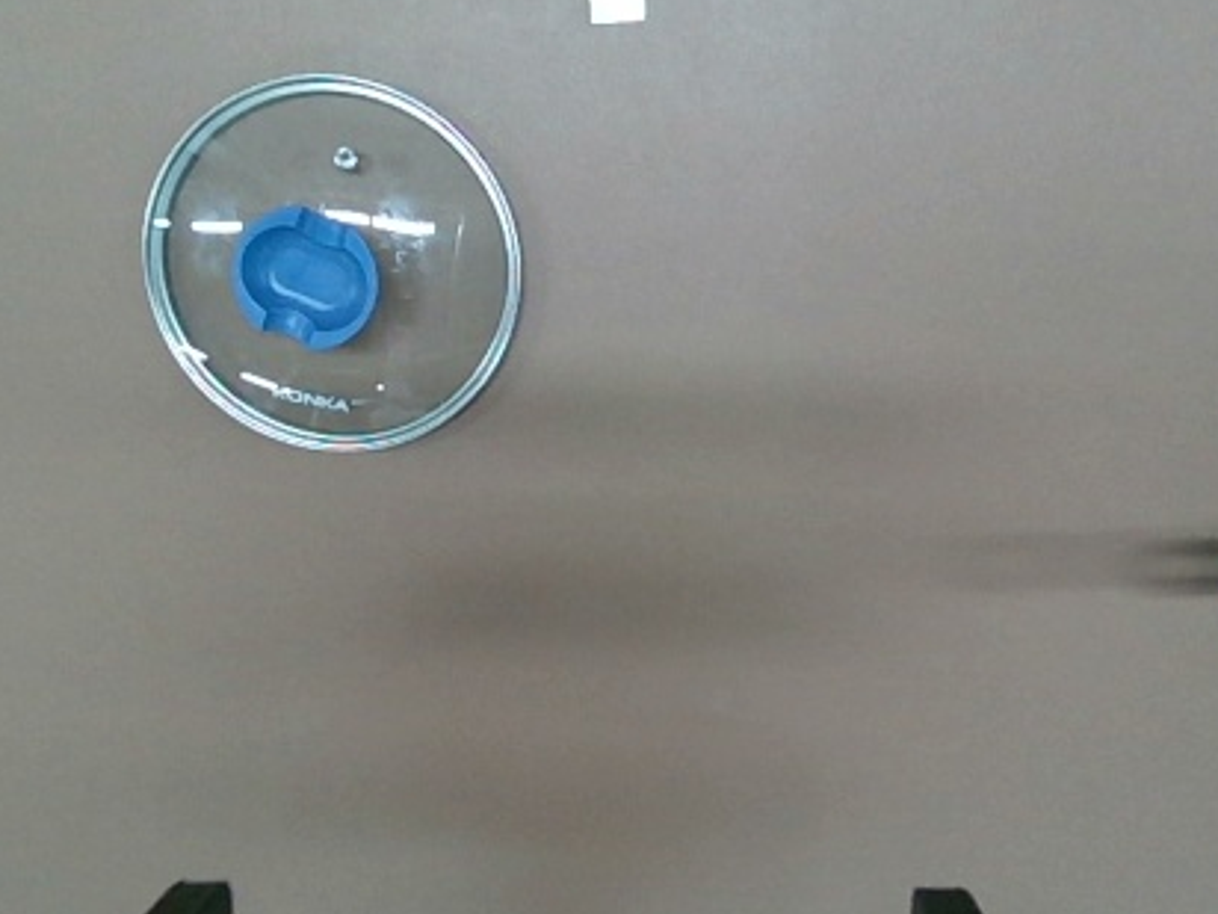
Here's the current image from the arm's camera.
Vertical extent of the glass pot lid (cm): 5.2
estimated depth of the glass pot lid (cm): 48.1
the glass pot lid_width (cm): 17.0
